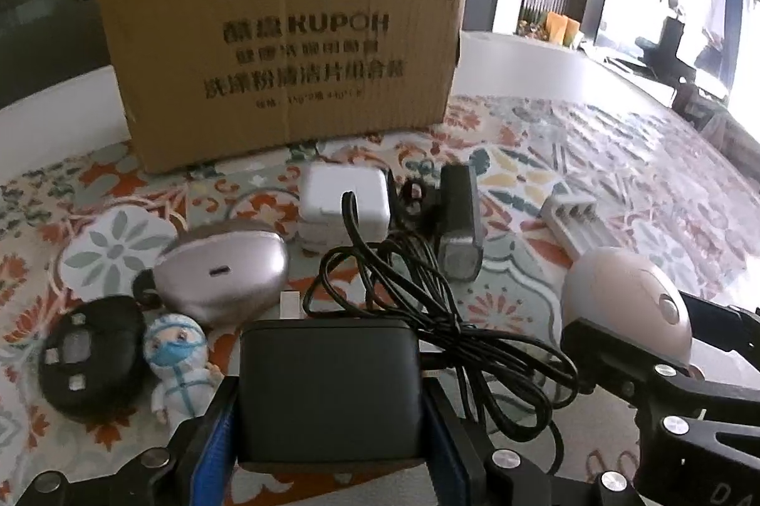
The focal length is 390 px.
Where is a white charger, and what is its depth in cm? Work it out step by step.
Position in the image: (325, 183)
Opposite edges: (299, 205), (389, 210)
Size in the image = sqrt((389 - 299)**2 + (210 - 205)**2) = 90 px
Real size ~ 4.3 cm
Depth = focal length * real size / size in the image = 390 * 4.3 / 90 = 18.6 cm
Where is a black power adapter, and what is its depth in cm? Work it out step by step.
Position in the image: (328, 389)
Opposite edges: (238, 397), (420, 393)
Size in the image = sqrt((420 - 238)**2 + (397 - 393)**2) = 182 px
Real size ~ 5.0 cm
Depth = focal length * real size / size in the image = 390 * 5.0 / 182 = 10.7 cm
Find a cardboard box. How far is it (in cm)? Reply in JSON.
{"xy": [245, 42], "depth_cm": 18.4}
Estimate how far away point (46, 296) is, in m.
0.177
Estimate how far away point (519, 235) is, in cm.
21.2
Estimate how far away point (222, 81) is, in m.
0.200
